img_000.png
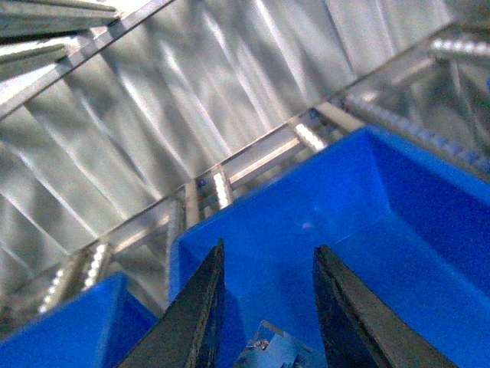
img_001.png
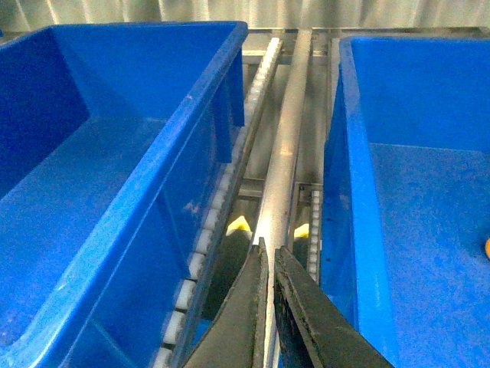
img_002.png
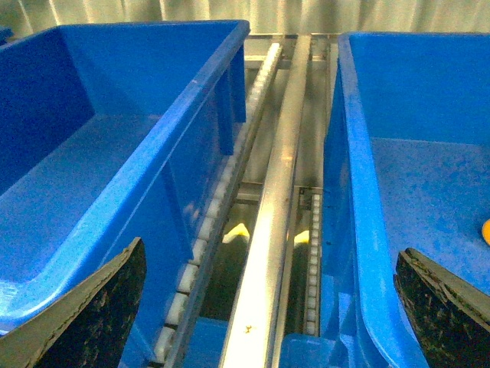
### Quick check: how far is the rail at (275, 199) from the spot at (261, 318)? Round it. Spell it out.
fifteen centimetres

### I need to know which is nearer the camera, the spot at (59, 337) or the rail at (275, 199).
the spot at (59, 337)

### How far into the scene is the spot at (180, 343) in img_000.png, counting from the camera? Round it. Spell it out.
six centimetres

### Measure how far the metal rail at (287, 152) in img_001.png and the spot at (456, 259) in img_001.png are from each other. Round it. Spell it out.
twenty-six centimetres

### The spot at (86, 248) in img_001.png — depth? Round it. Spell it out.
seventeen centimetres

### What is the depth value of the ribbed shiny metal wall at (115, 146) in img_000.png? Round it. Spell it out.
one hundred one centimetres

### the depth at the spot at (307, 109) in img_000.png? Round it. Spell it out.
one hundred four centimetres

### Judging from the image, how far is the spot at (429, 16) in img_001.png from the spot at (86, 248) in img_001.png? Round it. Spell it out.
one hundred fifteen centimetres

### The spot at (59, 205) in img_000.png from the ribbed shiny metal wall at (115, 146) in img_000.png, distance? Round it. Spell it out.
thirty centimetres

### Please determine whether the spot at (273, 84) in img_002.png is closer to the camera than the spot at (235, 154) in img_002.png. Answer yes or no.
no

